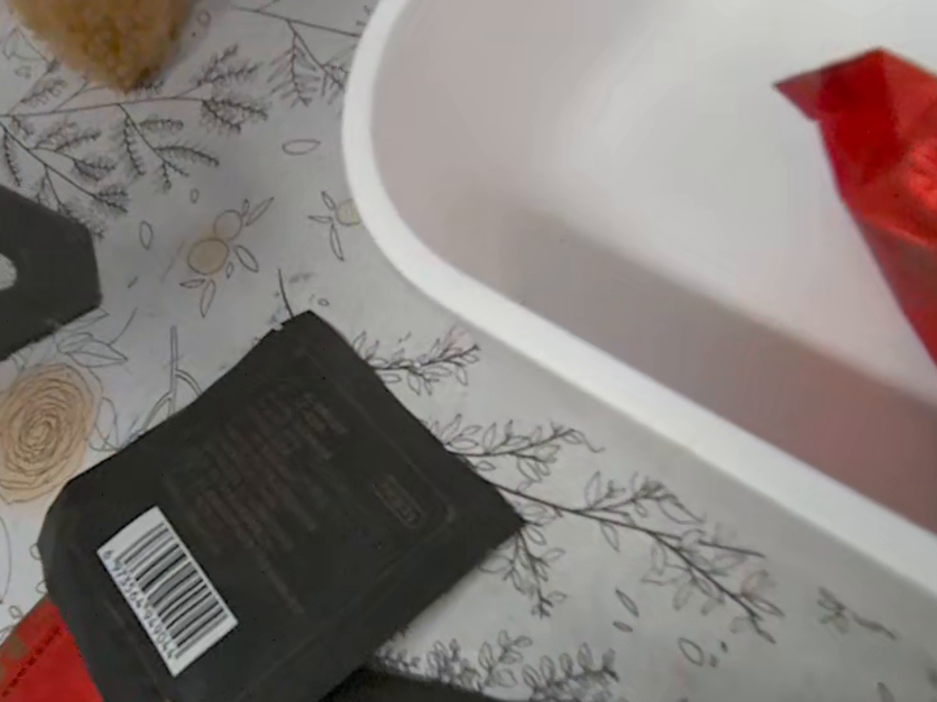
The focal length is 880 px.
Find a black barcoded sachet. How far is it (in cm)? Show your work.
Position in the image: (270, 533)
Edges: (94, 680), (405, 408)
Size in the image = sqrt((405 - 94)^2 + (680 - 408)^2) = 413 px
Physical size ≈ 8.7 cm
Distance from the camera = focal length * physical size / size in the image = 880 * 8.7 / 413 = 18.5 cm
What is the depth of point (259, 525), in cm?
19.2
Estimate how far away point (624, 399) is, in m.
0.118
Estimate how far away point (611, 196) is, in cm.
20.3
